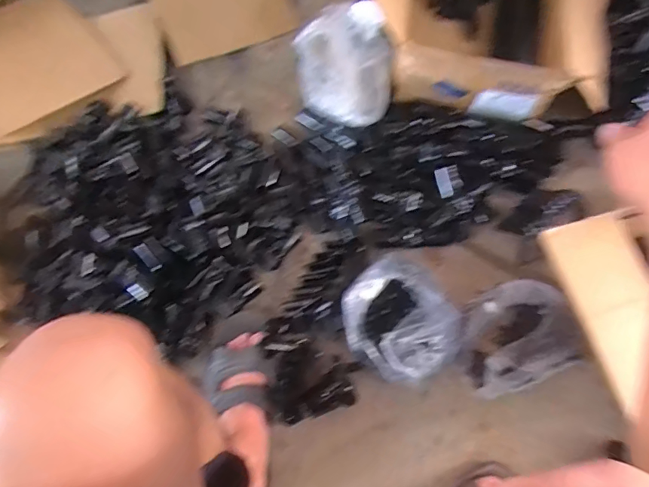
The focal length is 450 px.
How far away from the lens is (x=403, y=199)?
788mm

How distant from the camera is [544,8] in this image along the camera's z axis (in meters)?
0.944

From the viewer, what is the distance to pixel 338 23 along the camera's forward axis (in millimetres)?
873

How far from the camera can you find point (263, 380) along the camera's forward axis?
2.254 ft

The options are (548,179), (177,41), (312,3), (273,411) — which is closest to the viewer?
(273,411)

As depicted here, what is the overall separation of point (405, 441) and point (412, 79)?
0.612m

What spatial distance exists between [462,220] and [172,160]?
541mm

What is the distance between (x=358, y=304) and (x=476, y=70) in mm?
457

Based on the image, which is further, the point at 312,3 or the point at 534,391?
the point at 312,3

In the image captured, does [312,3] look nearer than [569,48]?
No

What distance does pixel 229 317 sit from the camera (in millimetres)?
747

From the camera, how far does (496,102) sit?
31.28 inches

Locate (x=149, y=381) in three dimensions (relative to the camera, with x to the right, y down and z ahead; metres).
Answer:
(-0.114, 0.090, 0.290)

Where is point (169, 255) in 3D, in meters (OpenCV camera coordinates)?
(-0.253, 0.021, 0.734)

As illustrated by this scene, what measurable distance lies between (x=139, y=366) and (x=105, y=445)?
0.049 metres

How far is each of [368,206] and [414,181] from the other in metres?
0.094

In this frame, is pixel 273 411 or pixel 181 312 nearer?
pixel 273 411

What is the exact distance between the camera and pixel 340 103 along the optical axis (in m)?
0.796

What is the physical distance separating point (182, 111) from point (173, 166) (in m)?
0.142

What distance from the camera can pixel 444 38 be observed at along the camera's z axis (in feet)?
3.079

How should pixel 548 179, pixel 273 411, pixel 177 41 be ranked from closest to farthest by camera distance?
pixel 273 411 < pixel 548 179 < pixel 177 41

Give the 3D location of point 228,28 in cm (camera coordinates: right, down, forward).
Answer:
(-20.5, -45.8, 96.6)

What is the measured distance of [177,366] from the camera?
71.7 centimetres
